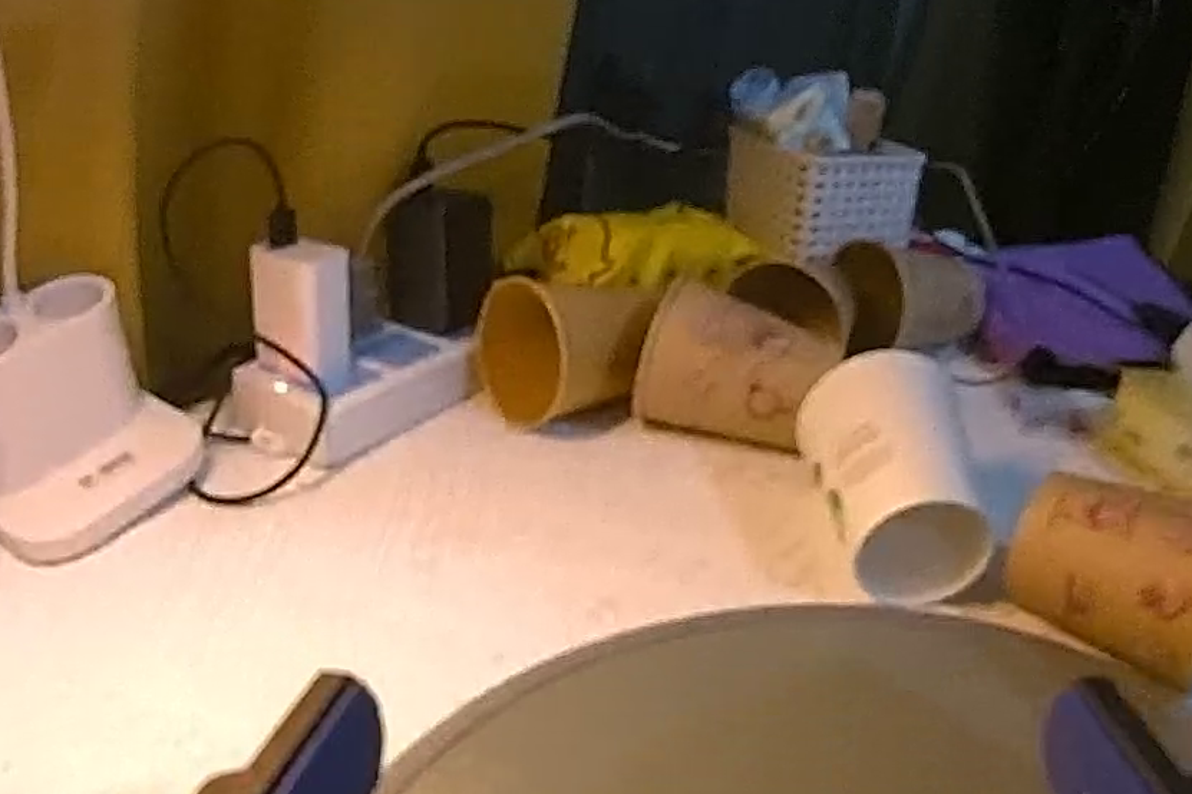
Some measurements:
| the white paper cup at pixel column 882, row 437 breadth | 0.05 metres |
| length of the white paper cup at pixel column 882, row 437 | 0.10 metres |
